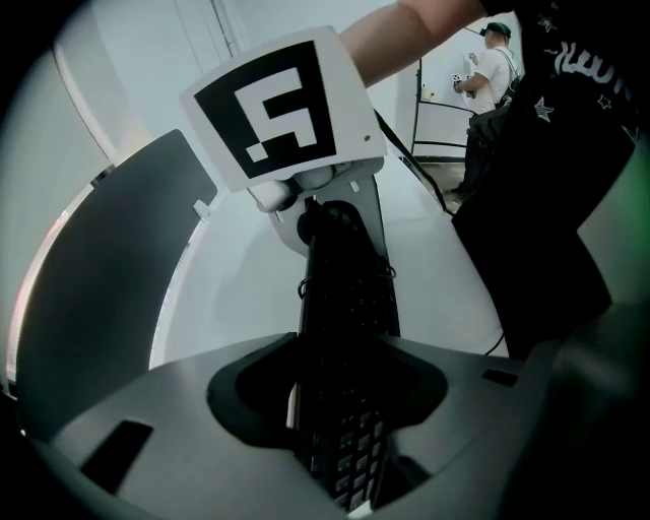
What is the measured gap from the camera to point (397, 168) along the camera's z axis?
1.227 ft

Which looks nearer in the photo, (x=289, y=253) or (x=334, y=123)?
(x=334, y=123)

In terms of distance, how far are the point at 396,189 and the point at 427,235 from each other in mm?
145

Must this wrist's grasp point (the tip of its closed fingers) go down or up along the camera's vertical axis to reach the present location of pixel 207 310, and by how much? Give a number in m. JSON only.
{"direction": "down", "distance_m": 0.033}

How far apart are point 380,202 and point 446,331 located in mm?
255

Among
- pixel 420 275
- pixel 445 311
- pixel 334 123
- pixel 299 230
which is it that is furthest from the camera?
pixel 420 275

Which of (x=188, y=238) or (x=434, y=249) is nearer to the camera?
(x=434, y=249)

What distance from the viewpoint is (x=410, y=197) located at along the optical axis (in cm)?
29.4

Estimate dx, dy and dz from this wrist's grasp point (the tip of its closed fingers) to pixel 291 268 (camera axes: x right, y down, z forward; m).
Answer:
(-0.060, -0.040, 0.126)

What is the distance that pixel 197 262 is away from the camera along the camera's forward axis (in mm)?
287

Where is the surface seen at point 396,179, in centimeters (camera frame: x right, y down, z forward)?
(17.9, -20.3, 34.0)

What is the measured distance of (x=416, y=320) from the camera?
0.166 m

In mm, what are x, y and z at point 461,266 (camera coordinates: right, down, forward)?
(211, 10, 192)

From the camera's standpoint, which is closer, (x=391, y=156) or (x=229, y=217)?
(x=229, y=217)

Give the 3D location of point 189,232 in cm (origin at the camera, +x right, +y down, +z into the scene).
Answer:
(-33.8, -6.9, 30.4)

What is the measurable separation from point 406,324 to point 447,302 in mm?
68

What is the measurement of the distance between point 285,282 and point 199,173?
42.7 centimetres

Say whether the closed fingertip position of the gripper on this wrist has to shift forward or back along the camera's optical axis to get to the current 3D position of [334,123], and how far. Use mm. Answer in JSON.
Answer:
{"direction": "back", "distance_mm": 59}

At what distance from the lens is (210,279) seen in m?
0.253

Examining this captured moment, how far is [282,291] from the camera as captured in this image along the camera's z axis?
0.217 metres

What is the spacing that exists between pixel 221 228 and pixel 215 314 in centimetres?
22.6

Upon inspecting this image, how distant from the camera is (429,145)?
1.481m

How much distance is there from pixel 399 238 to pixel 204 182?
0.529 m

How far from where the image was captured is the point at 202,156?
43.2cm

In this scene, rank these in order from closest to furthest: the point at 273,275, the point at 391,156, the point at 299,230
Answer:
the point at 299,230 → the point at 273,275 → the point at 391,156

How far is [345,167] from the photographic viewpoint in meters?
0.092

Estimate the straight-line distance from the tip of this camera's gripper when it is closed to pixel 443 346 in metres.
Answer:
0.145
